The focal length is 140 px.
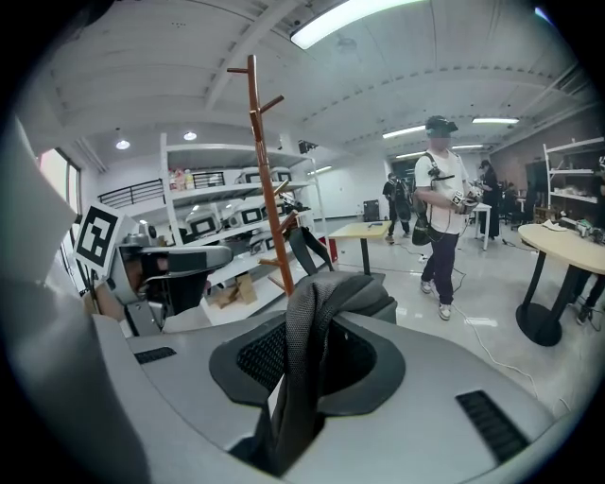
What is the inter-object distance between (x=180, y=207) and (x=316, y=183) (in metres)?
1.882

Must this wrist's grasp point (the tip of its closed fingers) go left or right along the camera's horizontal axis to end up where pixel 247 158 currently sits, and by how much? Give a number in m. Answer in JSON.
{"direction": "left", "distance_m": 0.757}

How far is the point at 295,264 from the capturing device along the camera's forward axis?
7.923 ft

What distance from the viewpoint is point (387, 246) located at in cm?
283.6

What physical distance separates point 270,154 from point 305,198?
1.118 metres

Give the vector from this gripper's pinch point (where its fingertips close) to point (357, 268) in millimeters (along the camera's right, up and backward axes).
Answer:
(779, -398, -2096)

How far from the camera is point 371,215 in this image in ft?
17.338

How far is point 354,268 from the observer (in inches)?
88.12

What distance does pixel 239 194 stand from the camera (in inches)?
63.15

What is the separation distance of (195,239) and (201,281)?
1289 mm

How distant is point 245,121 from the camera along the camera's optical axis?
69.35 inches

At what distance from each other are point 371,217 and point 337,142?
3052 mm

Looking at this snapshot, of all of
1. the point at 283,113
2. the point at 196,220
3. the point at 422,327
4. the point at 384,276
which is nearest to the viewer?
the point at 422,327

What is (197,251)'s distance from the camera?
0.127 meters

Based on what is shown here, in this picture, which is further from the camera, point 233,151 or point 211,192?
point 233,151

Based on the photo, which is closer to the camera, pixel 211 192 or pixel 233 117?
pixel 211 192

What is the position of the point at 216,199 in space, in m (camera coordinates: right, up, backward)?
(-1.174, 0.519, -1.586)

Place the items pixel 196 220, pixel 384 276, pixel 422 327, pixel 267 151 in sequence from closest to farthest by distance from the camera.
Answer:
pixel 422 327
pixel 196 220
pixel 267 151
pixel 384 276

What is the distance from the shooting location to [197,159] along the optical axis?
3.667 feet

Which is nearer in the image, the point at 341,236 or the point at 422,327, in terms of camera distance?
the point at 422,327

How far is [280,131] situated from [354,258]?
273.2 centimetres

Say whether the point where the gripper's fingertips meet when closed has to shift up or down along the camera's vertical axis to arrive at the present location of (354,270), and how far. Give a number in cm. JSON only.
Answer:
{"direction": "down", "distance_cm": 42.1}

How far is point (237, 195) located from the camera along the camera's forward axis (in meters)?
1.663

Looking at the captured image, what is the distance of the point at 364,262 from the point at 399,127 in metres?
3.914

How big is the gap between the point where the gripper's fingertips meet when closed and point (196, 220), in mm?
1524

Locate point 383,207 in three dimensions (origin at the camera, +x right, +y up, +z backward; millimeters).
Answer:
(2757, 1252, -4931)

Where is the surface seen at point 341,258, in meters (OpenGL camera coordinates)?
(0.628, -0.346, -2.741)
